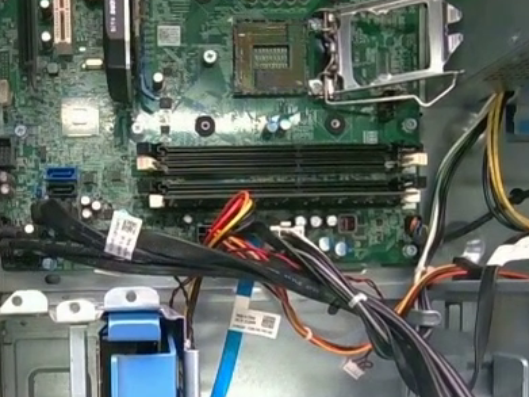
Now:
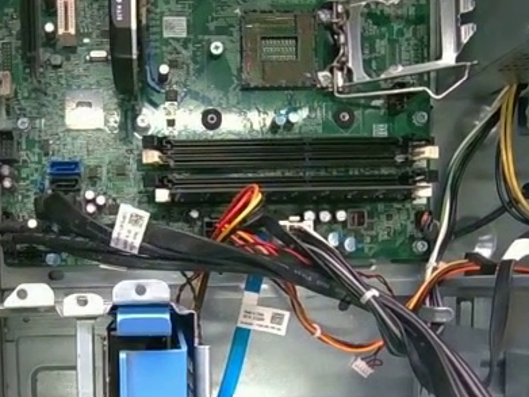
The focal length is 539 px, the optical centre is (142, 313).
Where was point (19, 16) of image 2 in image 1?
[17, 26]
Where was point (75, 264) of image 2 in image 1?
[71, 269]
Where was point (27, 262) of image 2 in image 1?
[25, 266]
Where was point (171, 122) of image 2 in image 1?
[165, 129]
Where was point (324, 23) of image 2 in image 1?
[315, 32]
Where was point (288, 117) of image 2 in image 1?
[280, 124]
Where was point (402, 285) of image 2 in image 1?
[392, 288]
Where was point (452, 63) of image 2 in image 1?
[440, 71]
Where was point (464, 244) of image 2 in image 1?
[453, 248]
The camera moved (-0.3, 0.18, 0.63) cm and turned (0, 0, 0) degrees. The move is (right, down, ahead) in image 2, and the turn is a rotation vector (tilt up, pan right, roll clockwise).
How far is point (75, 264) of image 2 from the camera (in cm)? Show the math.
Same point in image 1: (71, 269)
Lens distortion: small
Corrected for the turn = (71, 269) rotated by (0, 0, 0) degrees = (71, 269)
Disparity in y = 269 - 264 = 5 px, too small to triangulate
Estimated depth: about 31.0 cm
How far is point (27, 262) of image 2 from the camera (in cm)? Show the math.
Same point in image 1: (25, 266)
Lens distortion: small
Corrected for the turn = (25, 266) rotated by (0, 0, 0) degrees = (25, 266)
Disparity in y = 266 - 262 = 4 px, too small to triangulate
Estimated depth: about 30.1 cm
